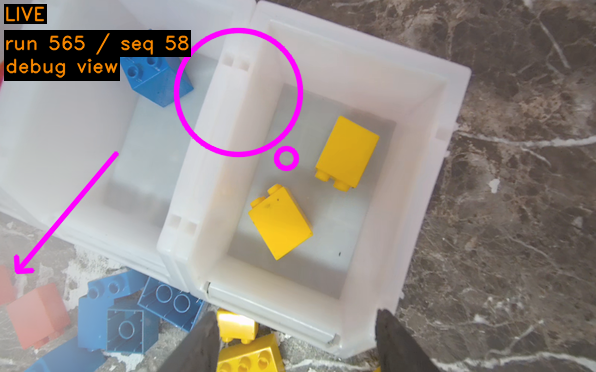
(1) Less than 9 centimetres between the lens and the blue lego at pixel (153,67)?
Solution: No.
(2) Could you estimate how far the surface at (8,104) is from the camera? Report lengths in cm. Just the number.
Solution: 14
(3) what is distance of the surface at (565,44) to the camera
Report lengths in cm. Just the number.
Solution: 20
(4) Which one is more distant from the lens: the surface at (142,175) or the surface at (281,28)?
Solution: surface at (142,175)
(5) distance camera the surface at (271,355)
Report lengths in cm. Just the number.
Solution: 19
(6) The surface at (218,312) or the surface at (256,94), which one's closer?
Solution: surface at (256,94)
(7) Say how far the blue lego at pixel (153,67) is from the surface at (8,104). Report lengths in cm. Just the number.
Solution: 8
